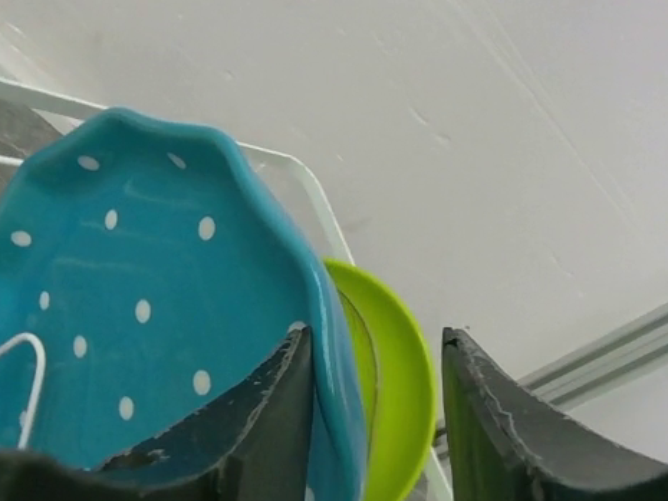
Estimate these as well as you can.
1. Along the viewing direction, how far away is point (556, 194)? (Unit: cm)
That's 42.4 cm.
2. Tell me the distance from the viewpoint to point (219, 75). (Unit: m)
Depth: 0.416 m.
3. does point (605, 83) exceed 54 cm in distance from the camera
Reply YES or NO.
NO
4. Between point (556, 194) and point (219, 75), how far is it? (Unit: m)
The distance is about 0.242 m.
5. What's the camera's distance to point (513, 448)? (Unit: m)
Roughly 0.075 m.
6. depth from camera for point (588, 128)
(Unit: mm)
Maybe 395 mm.
